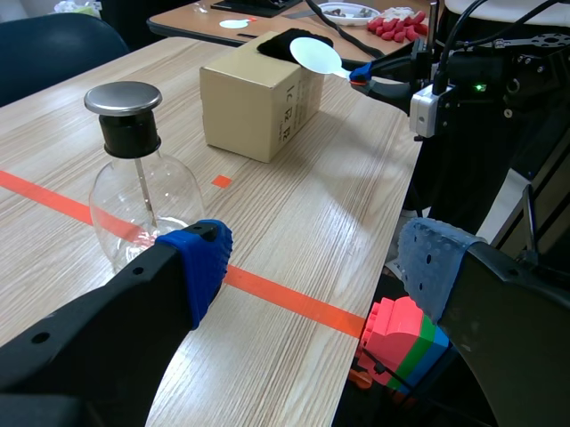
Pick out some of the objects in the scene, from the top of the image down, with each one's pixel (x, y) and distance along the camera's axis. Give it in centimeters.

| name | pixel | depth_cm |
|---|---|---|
| red strawberry | [419, 17] | 85.8 |
| red strawberry | [389, 26] | 84.9 |
| red strawberry | [372, 26] | 87.7 |
| red strawberry | [420, 28] | 86.9 |
| red strawberry | [411, 34] | 84.2 |
| red strawberry | [399, 36] | 83.9 |
| black cloth | [278, 47] | 44.9 |
| blue chair | [36, 54] | 60.1 |
| cardboard box | [255, 103] | 40.4 |
| glass jar | [142, 195] | 26.5 |
| colorful plastic block | [392, 329] | 24.5 |

